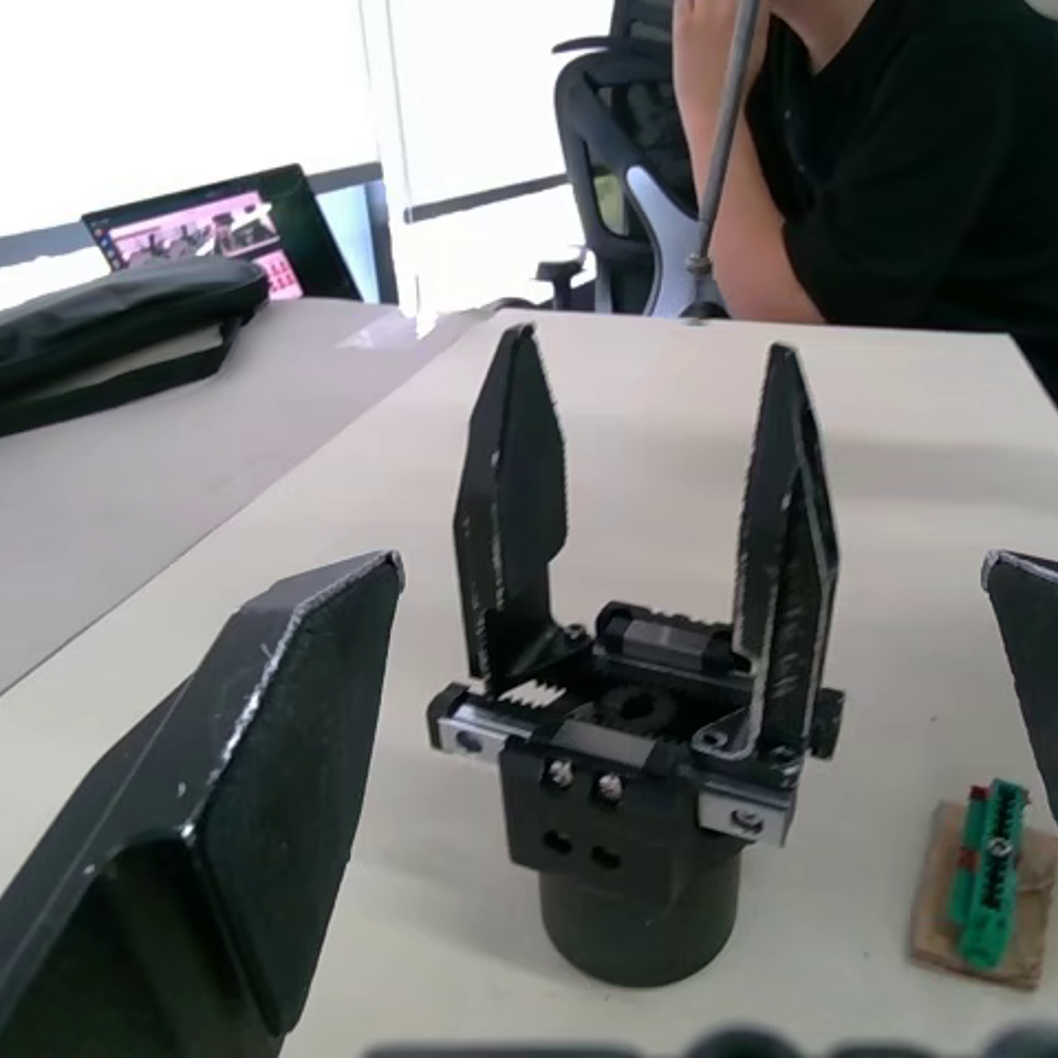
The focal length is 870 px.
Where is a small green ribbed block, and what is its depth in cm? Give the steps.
Position in the image: (984, 887)
Endpoints: (958, 871), (1017, 877)
Size in pixels = √((1017 - 958)² + (877 - 871)²) = 59 px
Actual size ≈ 1.3 cm
Distance = focal length × actual size / size in pixels = 870 × 1.3 / 59 = 19.2 cm
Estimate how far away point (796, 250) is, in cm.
80.8
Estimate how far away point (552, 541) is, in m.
0.182
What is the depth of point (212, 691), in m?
0.068
